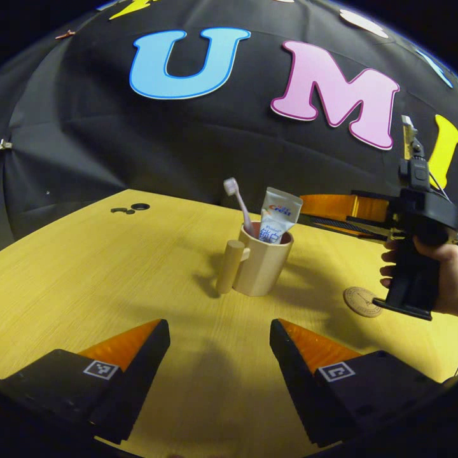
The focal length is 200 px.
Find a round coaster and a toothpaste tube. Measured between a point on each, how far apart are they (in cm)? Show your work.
Round coaster: pixel (361, 301), depth ≈ 28.3 cm
Toothpaste tube: pixel (278, 216), depth ≈ 24.2 cm
Difference in the image plane ≈ 24.0 cm
Depth difference = 28.3 - 24.2 = 4.1 cm
Distance = √(difference in the image plane² + depth difference²) = √(24.0² + 4.1²) = 24.3 cm
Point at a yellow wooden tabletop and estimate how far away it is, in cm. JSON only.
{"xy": [83, 273], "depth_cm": 25.4}
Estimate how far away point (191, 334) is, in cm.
20.6
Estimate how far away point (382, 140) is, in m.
0.366
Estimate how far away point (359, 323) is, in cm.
23.7
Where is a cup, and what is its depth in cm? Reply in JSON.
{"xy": [261, 267], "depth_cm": 25.8}
